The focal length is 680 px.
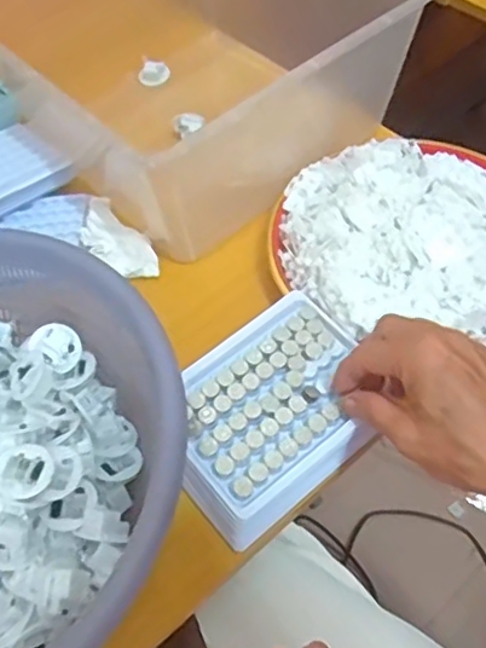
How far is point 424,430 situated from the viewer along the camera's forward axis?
0.350 meters

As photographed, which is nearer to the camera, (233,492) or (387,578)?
(233,492)

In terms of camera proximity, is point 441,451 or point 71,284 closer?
point 441,451

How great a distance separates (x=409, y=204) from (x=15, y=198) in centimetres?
32.8

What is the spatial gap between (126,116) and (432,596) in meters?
0.668

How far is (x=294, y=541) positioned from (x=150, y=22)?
510 millimetres

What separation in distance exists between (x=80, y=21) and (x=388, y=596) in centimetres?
74.1

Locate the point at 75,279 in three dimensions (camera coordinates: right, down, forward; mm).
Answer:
(-106, -28, 423)

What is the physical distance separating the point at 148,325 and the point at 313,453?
125 millimetres

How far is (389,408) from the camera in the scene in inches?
14.88

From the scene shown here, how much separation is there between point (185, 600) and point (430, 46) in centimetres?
93.9

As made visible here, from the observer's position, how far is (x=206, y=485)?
1.322 ft

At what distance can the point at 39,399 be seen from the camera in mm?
419

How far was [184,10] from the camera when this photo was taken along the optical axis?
67.9cm

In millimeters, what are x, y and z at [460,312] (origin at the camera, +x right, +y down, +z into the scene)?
(152, -8, 479)

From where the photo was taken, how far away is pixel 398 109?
1.191 meters

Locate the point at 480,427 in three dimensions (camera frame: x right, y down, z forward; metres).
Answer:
(0.114, 0.050, 0.334)

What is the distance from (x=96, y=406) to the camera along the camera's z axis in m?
0.418

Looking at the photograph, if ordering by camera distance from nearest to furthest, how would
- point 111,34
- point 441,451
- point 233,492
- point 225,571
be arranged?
point 441,451 → point 233,492 → point 225,571 → point 111,34

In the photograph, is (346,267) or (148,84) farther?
(148,84)

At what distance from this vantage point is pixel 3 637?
34.6 cm

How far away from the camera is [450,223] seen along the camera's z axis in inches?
19.32

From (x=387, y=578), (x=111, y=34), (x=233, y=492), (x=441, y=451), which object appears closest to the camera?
(x=441, y=451)
